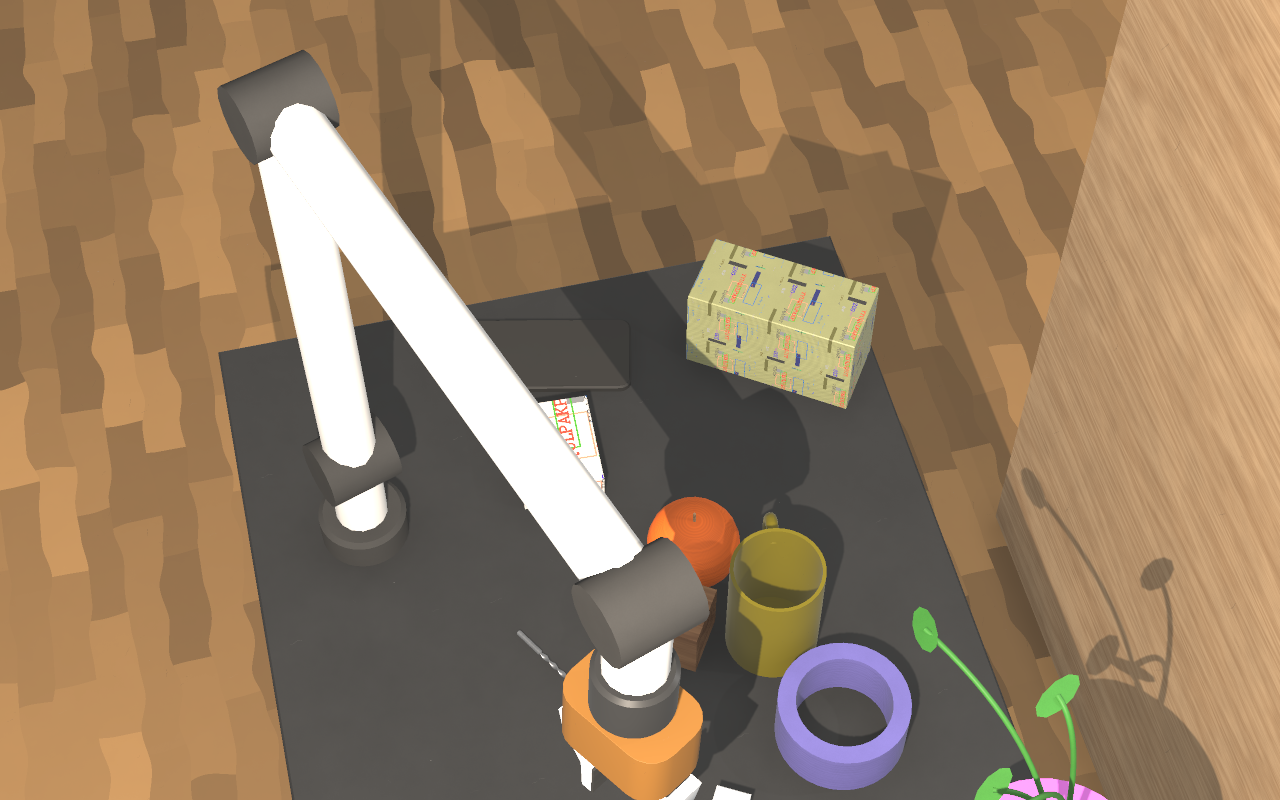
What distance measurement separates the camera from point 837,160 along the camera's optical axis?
2890mm

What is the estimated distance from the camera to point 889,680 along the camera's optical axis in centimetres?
172.4

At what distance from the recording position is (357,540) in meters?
1.811

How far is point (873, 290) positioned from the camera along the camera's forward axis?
1889 mm

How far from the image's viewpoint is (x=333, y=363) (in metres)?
1.630

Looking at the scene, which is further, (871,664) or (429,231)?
(429,231)

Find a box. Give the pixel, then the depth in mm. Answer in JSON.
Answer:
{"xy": [780, 323], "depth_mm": 1868}

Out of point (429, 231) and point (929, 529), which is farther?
point (429, 231)

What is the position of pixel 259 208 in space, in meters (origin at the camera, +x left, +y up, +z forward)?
(0.490, 0.247, 2.842)

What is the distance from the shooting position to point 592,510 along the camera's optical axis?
1289mm

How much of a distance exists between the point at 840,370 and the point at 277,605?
0.514 m

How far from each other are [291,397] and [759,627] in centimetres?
48.9

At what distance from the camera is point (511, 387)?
132.7cm

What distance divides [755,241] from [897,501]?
3.225 ft

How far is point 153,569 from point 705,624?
98.7 cm

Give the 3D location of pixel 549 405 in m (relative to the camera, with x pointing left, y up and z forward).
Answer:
(0.078, -0.005, 1.895)

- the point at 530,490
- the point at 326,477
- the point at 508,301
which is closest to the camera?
the point at 530,490

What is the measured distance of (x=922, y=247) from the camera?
280.7 cm
